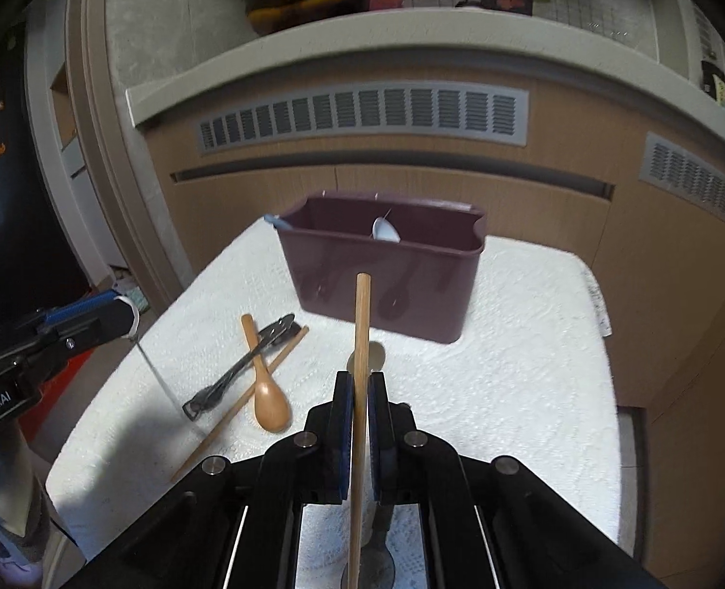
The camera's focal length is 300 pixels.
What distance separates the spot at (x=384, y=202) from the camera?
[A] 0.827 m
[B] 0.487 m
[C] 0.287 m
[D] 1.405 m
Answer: C
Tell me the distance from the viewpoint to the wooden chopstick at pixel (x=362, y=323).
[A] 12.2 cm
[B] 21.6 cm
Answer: A
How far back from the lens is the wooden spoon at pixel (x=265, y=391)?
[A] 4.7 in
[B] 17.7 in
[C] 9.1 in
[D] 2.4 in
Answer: C
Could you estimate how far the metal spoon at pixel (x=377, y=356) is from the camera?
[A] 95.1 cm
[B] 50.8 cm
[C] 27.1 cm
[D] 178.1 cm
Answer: C
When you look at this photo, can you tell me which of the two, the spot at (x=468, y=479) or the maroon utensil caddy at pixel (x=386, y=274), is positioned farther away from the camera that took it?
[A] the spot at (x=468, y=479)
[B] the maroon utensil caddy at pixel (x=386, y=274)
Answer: B
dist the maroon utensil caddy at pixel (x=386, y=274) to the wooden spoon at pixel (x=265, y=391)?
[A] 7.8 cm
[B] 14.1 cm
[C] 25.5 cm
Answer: B
